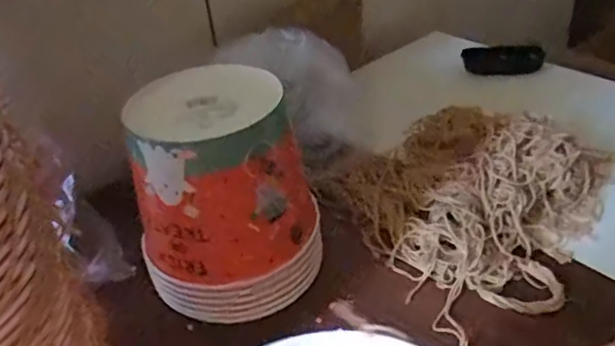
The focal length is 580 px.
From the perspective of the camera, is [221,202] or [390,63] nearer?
[221,202]

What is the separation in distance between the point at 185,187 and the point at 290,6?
0.599 metres

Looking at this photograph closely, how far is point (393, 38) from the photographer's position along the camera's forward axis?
40.93 inches

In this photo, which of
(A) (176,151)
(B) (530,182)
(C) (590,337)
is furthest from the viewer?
(B) (530,182)

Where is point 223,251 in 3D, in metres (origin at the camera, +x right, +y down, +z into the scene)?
(-0.067, 0.063, 0.471)

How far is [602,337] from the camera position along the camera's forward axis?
18.78 inches

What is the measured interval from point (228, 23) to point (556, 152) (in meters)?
0.635

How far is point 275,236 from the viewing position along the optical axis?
479 millimetres

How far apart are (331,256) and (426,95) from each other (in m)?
0.644

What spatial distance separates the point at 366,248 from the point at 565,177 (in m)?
0.213

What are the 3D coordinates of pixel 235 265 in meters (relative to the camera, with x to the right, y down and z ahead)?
(-0.058, 0.075, 0.478)

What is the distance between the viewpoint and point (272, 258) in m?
0.484

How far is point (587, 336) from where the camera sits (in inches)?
18.86

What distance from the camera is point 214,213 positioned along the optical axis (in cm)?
45.5

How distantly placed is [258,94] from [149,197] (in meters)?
0.128

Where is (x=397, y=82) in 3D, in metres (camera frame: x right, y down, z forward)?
(0.176, -0.176, 1.142)

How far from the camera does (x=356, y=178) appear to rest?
636mm

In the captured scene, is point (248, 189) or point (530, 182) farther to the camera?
point (530, 182)

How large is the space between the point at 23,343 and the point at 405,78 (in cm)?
91.4

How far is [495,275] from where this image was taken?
0.515m

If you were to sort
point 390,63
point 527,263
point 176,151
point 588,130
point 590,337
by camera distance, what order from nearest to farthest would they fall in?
point 176,151 < point 590,337 < point 527,263 < point 588,130 < point 390,63

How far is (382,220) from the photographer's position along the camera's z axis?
590mm
